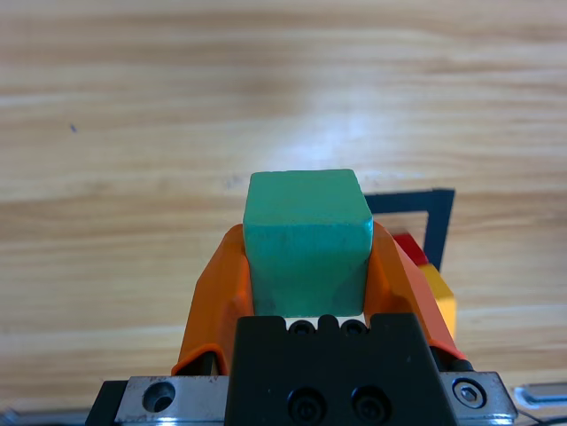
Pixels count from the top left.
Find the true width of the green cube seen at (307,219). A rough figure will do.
Approximately 4 cm
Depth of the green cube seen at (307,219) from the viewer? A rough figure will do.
Approximately 11 cm
